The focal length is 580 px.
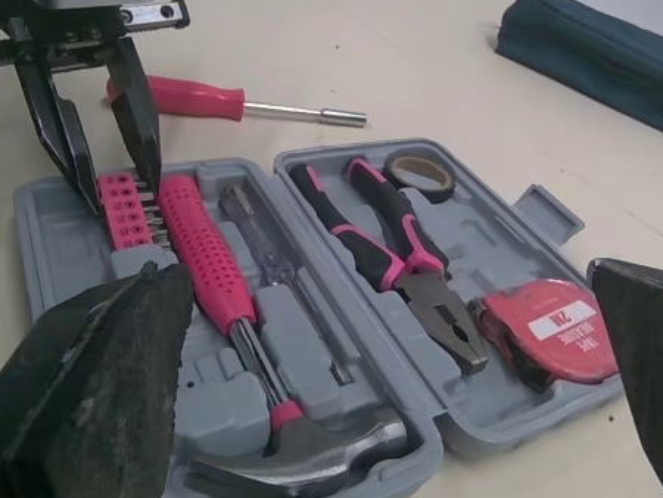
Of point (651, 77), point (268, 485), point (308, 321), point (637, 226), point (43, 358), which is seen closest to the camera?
point (43, 358)

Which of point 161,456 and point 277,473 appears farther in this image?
point 277,473

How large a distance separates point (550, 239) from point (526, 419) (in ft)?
0.41

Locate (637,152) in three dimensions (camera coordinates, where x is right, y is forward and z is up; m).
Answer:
(0.264, 0.491, 0.083)

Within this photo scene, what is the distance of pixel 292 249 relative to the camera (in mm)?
277

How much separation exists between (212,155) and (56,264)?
12.6 centimetres

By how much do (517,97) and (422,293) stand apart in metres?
0.33

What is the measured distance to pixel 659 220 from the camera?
1.337ft

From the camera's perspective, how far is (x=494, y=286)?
0.29 m

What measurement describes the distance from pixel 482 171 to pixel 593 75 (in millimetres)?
247

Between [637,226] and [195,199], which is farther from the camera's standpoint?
[637,226]

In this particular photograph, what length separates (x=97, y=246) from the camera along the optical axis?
270 mm

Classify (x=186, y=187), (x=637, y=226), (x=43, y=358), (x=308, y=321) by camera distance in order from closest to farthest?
1. (x=43, y=358)
2. (x=308, y=321)
3. (x=186, y=187)
4. (x=637, y=226)

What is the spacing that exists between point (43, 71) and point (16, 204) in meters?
0.06

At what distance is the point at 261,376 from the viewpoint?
226 mm

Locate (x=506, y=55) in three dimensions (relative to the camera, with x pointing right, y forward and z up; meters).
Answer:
(0.185, 0.606, 0.206)

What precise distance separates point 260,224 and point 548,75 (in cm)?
42.6

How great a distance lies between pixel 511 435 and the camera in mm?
221

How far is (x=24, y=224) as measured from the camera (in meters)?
0.26

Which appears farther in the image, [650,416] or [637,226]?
[637,226]

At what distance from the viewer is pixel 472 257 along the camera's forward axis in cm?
30.9

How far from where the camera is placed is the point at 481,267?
30.0 cm

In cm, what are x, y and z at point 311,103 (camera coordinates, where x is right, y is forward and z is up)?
(-1.5, 43.1, 10.8)
